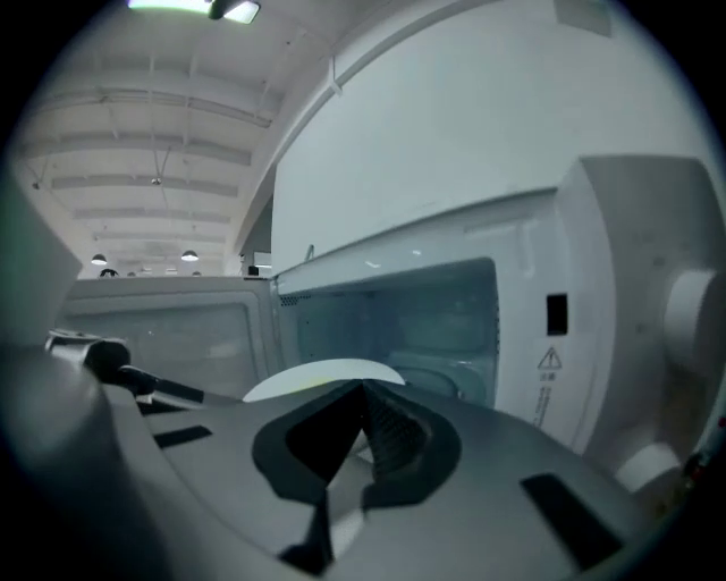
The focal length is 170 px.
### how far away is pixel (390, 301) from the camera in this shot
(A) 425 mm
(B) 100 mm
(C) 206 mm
A

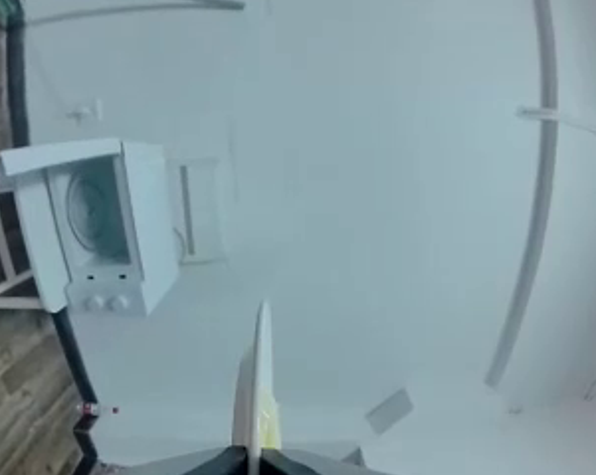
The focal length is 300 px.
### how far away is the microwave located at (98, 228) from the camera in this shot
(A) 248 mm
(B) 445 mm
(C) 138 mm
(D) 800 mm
D

